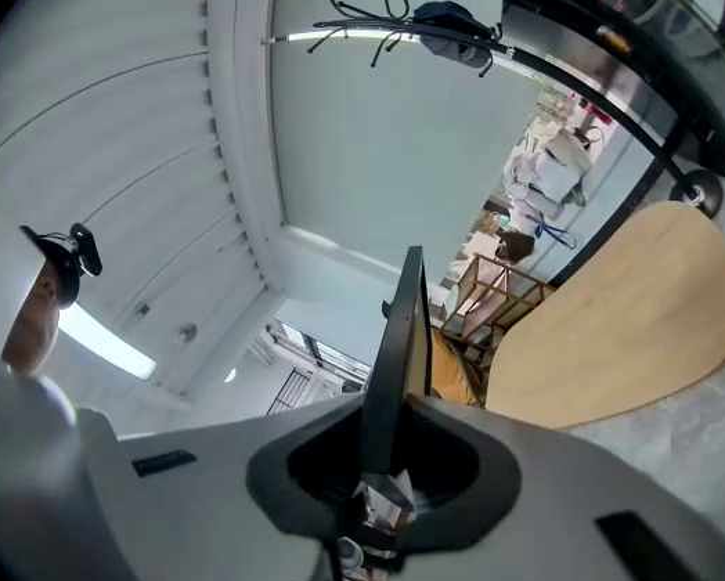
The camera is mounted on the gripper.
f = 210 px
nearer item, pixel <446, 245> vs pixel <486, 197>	pixel <486, 197>
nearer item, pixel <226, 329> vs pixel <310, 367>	pixel <226, 329>
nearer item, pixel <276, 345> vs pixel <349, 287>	pixel <349, 287>
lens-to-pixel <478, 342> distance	179 cm
